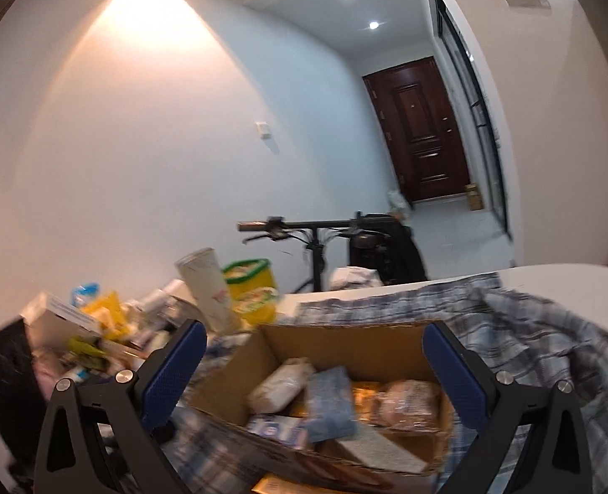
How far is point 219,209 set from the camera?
1.04 m

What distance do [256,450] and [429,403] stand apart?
0.14 metres

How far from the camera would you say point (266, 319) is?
464 mm

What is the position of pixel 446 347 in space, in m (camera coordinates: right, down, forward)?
(0.055, 0.039, 0.083)

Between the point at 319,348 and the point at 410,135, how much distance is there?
3874 millimetres

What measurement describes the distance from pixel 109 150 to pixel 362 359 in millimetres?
928

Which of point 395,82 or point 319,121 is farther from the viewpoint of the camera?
point 395,82

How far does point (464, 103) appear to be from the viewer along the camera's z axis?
83.92 inches

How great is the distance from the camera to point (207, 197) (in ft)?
3.24

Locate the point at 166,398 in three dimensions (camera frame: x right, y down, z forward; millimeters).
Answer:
(-49, 53, 70)

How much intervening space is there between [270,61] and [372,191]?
176.6 centimetres

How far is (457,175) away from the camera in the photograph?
126.45 inches

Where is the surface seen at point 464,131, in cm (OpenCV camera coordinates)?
(213.6, -155.2, 271.5)

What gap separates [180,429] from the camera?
243mm

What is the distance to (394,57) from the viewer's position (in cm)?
288.8

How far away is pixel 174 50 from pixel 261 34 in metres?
0.87

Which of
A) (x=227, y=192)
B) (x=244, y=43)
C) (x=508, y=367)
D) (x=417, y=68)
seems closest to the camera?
(x=508, y=367)

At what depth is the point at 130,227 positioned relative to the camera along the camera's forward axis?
2.325 ft

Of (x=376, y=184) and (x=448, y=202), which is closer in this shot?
(x=376, y=184)

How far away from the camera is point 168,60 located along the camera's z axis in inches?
31.60

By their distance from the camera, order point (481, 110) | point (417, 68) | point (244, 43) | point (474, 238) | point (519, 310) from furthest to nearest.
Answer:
point (417, 68), point (474, 238), point (481, 110), point (244, 43), point (519, 310)

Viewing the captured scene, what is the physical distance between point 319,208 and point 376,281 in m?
0.83

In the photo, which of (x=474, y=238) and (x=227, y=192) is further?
(x=474, y=238)
